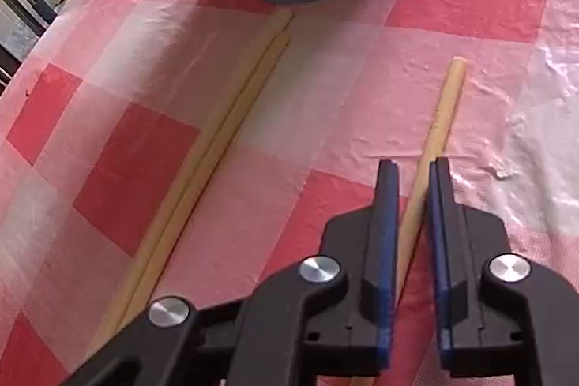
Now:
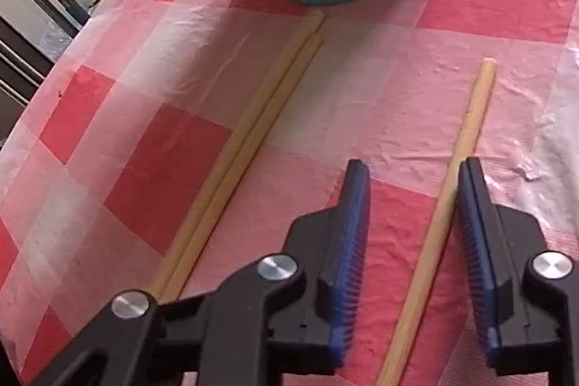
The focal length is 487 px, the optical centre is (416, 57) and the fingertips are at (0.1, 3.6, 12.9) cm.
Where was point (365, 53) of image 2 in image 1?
[333, 51]
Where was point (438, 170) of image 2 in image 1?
[408, 168]
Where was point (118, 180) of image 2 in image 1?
[87, 181]
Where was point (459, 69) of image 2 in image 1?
[429, 67]
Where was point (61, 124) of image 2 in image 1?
[28, 124]
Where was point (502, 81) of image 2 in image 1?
[472, 80]
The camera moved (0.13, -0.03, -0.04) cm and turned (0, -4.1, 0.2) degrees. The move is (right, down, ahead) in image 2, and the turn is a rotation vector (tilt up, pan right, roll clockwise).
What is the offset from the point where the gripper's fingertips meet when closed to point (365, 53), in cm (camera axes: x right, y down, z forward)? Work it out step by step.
Match in image 1: (333, 51)
Lens distortion: small
Corrected for the turn = (333, 51) rotated by (0, 4.1, -0.2) degrees = (368, 51)
Shift in x = 368 − 365 = 3 px, too small to triangulate
Depth ≈ 17.6 cm
Right of the camera = (x − centre x) × depth ÷ focal length = (365 − 416) × 17.6 ÷ 487 = -1.8 cm
Down from the camera = (y − centre y) × depth ÷ focal length = (53 − 57) × 17.6 ÷ 487 = -0.1 cm
Offset = (right, down, depth) − fingertips = (-1.8, -0.1, 17.6) − (0.1, 3.6, 12.9) = (-1.9, -3.7, 4.7) cm
Is that point where the fingertips would close? no
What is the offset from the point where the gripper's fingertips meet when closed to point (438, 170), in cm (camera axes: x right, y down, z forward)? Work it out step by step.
Match in image 1: (408, 168)
Lens distortion: small
Corrected for the turn = (408, 168) rotated by (0, 4.1, -0.2) degrees = (443, 168)
Shift in x = 443 − 438 = 5 px, too small to triangulate
Depth ≈ 13.6 cm
Right of the camera = (x − centre x) × depth ÷ focal length = (438 − 416) × 13.6 ÷ 487 = 0.6 cm
Down from the camera = (y − centre y) × depth ÷ focal length = (170 − 57) × 13.6 ÷ 487 = 3.2 cm
Offset = (right, down, depth) − fingertips = (0.6, 3.2, 13.6) − (0.1, 3.6, 12.9) = (0.5, -0.4, 0.7) cm
Is that point where the fingertips would close? maybe
